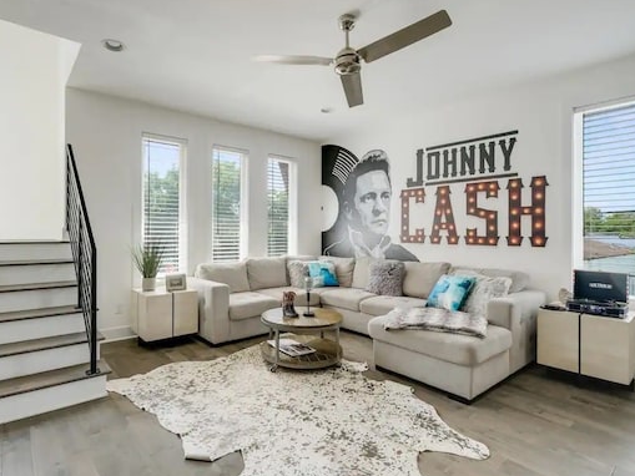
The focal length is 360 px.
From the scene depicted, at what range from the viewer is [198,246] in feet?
15.9

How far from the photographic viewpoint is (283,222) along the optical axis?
19.8 ft

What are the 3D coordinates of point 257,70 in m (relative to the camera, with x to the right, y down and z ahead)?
(-0.61, -1.68, 3.52)

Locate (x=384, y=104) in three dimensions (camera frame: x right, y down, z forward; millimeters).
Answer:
(836, -1704, 4608)

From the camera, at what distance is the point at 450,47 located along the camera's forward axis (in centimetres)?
320

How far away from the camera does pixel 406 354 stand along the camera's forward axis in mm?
3237

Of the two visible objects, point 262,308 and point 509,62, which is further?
point 262,308

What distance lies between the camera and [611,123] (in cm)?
368

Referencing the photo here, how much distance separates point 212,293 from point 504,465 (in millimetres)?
2930

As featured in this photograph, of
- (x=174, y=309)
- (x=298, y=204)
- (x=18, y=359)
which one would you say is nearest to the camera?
(x=18, y=359)

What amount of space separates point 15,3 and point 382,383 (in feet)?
13.2

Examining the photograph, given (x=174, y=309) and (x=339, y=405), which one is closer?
(x=339, y=405)

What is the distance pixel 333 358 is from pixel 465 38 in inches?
119

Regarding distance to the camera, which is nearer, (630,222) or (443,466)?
(443,466)

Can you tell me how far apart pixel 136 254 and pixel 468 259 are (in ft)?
13.4

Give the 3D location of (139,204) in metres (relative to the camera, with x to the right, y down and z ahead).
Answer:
(-2.24, -0.41, 4.32)

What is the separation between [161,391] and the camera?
281 centimetres

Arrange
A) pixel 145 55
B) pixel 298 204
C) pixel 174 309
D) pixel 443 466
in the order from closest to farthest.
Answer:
pixel 443 466
pixel 145 55
pixel 174 309
pixel 298 204

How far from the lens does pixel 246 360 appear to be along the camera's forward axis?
11.6 feet

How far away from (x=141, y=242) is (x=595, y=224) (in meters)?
4.98

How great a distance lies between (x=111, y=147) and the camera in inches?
161

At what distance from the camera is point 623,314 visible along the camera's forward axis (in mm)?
3193

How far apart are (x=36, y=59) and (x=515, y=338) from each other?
6475 mm
